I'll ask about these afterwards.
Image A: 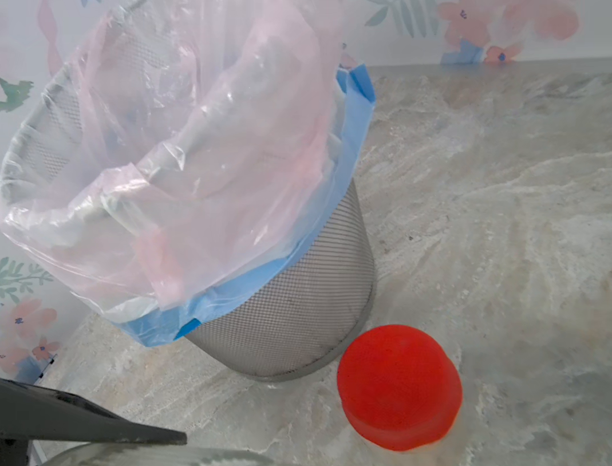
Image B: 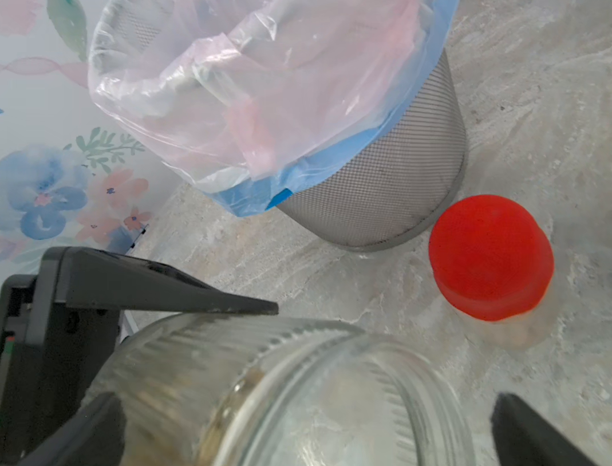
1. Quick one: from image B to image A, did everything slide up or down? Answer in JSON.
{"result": "down"}
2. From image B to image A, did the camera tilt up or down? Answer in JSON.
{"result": "up"}
